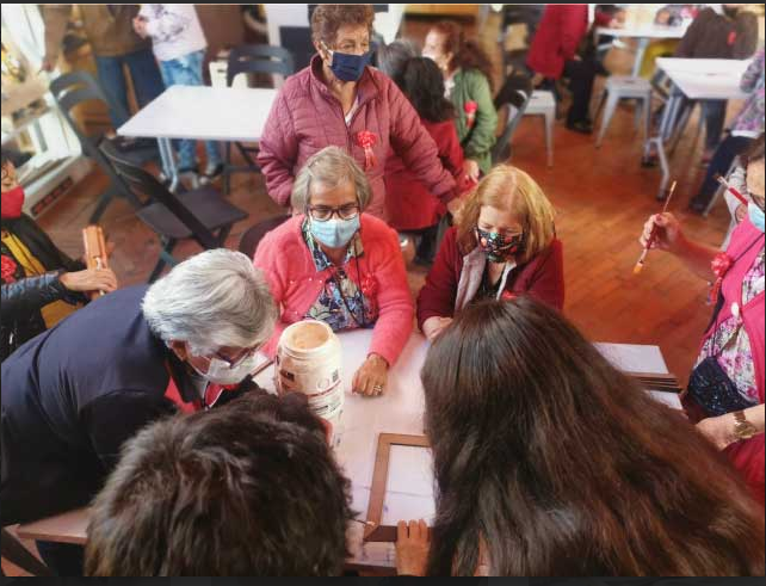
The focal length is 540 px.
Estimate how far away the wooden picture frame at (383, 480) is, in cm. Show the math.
Edges: (393, 433), (377, 541)
Actual size ~ 21.2 cm
Apparent size = sqrt((393 - 377)**2 + (541 - 433)**2) = 109 px
Depth = focal length * actual size / apparent size = 540 * 21.2 / 109 = 105.0 cm
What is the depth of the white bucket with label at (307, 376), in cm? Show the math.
Edges: (322, 321), (322, 418)
Actual size ~ 18.3 cm
Apparent size = 418 - 321 = 97 px
Depth = focal length * actual size / apparent size = 540 * 18.3 / 97 = 101.9 cm
